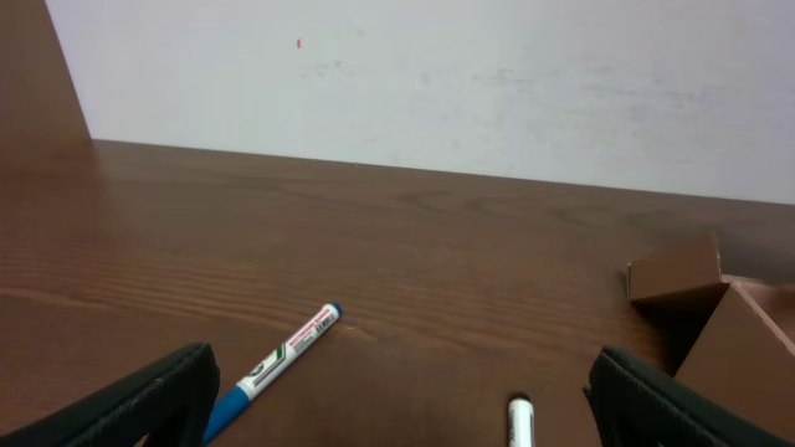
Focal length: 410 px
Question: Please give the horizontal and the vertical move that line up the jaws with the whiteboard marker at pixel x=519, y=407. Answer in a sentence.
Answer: In the wrist camera view, aligning the jaws with the whiteboard marker at pixel x=519, y=407 takes a move of 8 cm to the right and 15 cm down.

